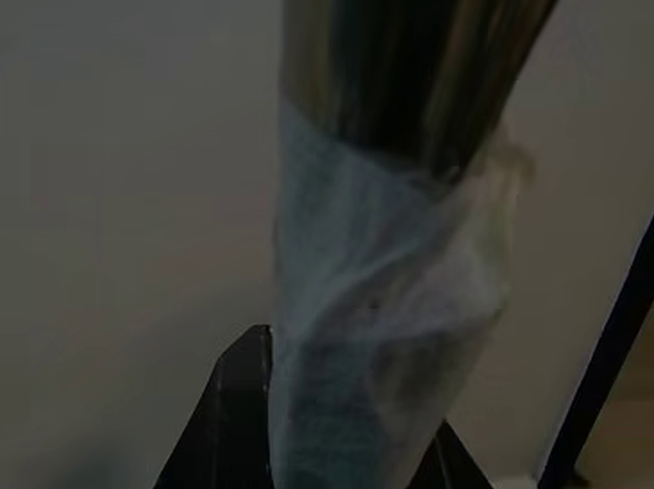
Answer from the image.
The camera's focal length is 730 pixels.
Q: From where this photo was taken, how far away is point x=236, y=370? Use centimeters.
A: 7.9 centimeters
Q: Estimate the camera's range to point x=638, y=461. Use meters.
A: 0.896 meters
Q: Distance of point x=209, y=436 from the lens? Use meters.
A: 0.071 meters
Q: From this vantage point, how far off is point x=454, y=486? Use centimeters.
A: 7.0 centimeters
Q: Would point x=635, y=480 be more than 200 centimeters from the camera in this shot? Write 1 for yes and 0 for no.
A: 0
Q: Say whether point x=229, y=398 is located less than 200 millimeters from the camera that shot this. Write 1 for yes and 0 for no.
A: 1
